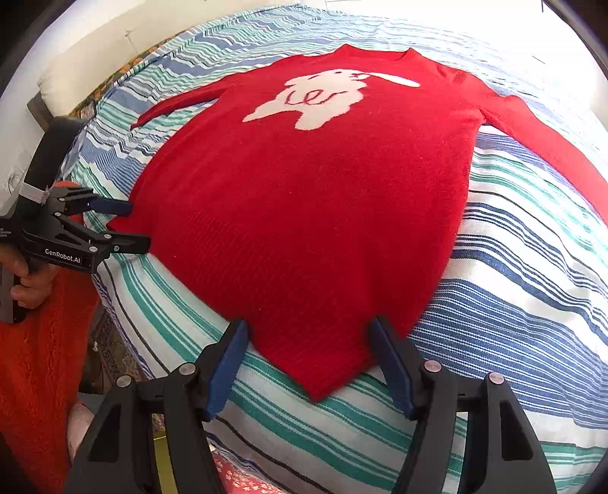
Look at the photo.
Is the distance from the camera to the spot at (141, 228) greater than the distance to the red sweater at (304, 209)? Yes
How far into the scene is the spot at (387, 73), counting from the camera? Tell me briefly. Estimated at 24.1 cm.
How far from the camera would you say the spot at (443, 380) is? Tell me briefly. 5.9 cm from the camera.
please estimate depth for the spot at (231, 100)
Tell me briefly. Roughly 26.3 cm.
